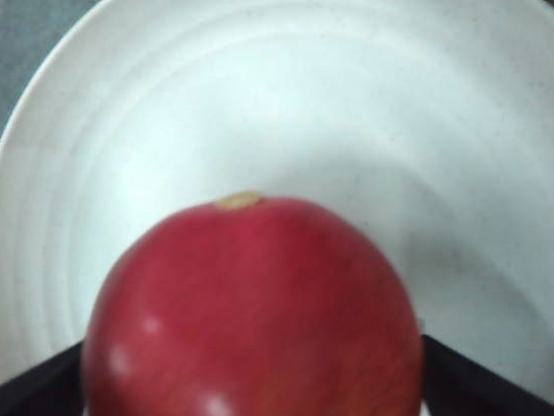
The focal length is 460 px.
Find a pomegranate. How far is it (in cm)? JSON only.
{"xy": [249, 334], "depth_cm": 7.9}
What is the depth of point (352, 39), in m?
0.13
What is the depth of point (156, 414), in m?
0.08
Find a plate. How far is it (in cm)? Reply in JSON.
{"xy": [330, 122], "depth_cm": 13.6}
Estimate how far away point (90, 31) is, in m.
0.14
